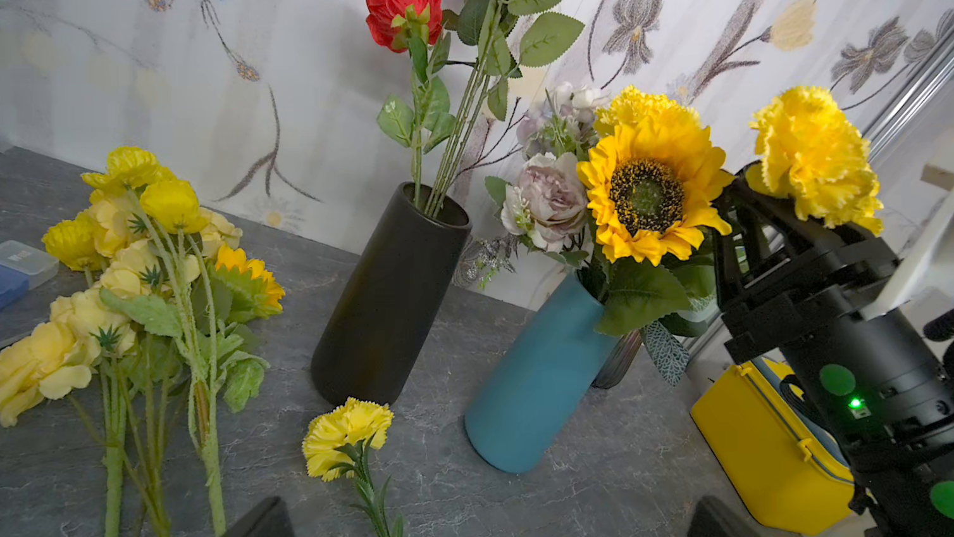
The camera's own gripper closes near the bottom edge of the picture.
Relative to where the gripper currently aims, the yellow carnation at pixel (811, 157) lies 17 centimeters right and 4 centimeters up.
The yellow carnation at pixel (811, 157) appears at a camera distance of 22 centimeters.
